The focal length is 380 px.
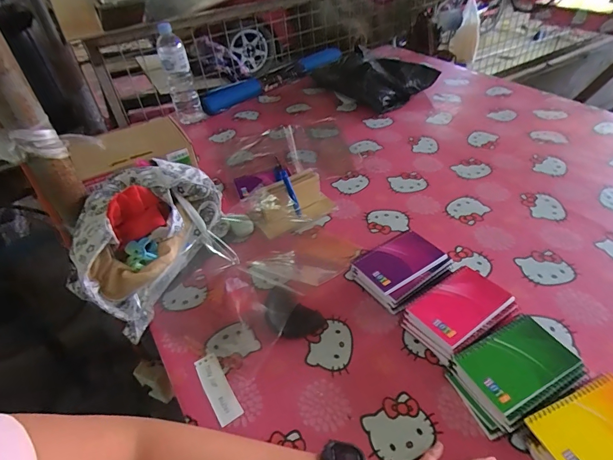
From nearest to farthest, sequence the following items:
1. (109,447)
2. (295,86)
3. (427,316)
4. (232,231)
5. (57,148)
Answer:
(109,447)
(427,316)
(57,148)
(232,231)
(295,86)

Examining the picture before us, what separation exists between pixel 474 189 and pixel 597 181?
25.7 cm

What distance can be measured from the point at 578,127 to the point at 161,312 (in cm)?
105.4

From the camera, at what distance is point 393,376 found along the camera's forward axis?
0.51 m

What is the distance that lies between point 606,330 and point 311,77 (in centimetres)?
116.7

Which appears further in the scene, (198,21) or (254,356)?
(198,21)

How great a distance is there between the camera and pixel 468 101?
3.636 feet

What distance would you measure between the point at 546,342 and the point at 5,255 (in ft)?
5.18

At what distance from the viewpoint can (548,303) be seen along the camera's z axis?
57.5cm

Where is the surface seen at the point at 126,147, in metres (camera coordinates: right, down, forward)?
(-0.467, -0.213, 0.983)

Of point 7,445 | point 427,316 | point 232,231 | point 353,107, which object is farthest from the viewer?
point 353,107

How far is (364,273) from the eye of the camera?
0.60 m

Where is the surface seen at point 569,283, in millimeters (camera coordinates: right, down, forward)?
(416, 84, 601)

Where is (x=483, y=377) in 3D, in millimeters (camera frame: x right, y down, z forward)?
(212, 177, 457)

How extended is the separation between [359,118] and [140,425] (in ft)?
3.10

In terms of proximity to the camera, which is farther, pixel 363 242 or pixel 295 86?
pixel 295 86

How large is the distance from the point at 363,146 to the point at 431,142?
0.17 meters

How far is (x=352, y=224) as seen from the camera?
0.75 m

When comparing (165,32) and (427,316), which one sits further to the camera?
(165,32)

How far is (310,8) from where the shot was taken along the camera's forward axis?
1.35m

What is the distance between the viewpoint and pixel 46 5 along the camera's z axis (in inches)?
38.46

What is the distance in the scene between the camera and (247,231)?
741mm

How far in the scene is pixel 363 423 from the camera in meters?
0.47
